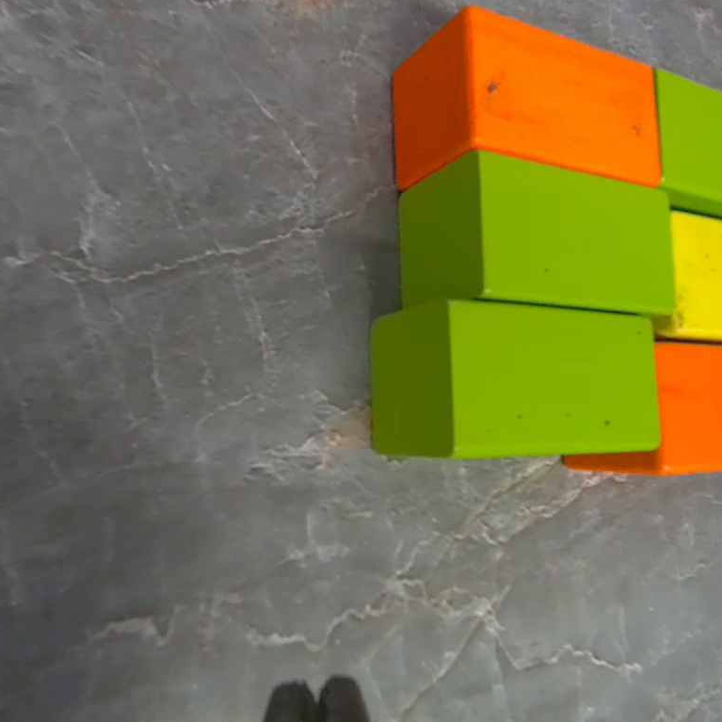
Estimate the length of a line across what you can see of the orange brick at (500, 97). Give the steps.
True span ≈ 6.4 cm
Endpoints: (393, 98), (655, 96)
Span in pixels = √((655 − 393)² + (98 − 96)²) = 262 px
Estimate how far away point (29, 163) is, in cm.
12.2
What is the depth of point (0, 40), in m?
0.122
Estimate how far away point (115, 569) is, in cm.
12.1
